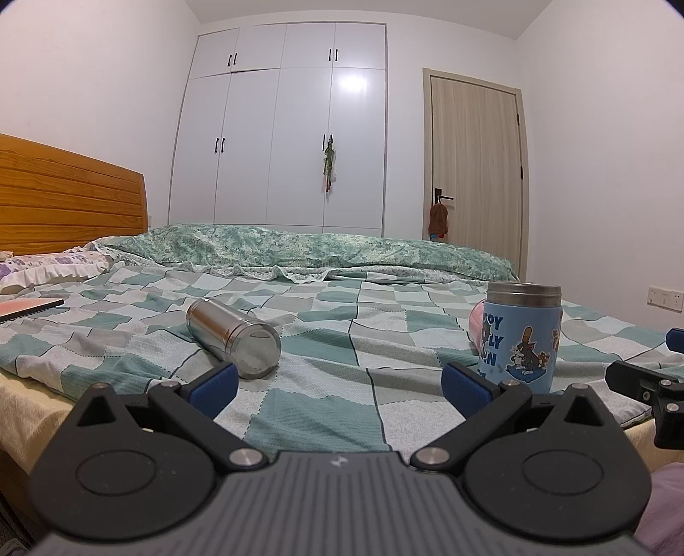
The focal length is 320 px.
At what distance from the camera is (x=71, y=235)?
3.782 feet

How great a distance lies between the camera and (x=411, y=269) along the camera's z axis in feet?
3.63

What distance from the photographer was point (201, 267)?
1.02 metres

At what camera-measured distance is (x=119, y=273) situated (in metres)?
0.83

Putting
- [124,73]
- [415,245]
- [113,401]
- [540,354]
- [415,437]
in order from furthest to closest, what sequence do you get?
[124,73] > [415,245] > [540,354] > [415,437] > [113,401]

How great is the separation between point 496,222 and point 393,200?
85.1cm

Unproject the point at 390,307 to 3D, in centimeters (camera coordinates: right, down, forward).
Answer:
(10.6, 4.9, 68.7)

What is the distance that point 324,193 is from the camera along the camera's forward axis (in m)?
2.27

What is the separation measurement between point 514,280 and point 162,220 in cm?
242.9

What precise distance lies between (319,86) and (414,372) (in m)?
2.48

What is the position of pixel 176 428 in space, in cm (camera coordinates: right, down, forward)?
(-4.4, 3.8, 7.1)

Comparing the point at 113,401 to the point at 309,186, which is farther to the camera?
the point at 309,186

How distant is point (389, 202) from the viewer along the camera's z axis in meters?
2.28

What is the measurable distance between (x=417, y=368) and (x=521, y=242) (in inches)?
95.54

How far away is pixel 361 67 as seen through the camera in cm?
214.5

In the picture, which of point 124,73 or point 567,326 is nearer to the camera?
point 567,326

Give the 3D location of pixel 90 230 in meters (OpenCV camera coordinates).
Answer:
(-1.344, -0.291, 1.312)

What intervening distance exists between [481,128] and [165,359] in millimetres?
2677

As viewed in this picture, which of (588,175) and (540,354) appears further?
(588,175)

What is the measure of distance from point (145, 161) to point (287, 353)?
7.388ft

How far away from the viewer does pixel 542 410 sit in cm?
8.0

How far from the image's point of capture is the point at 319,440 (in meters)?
0.20

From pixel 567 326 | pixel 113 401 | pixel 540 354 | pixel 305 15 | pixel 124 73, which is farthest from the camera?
pixel 305 15
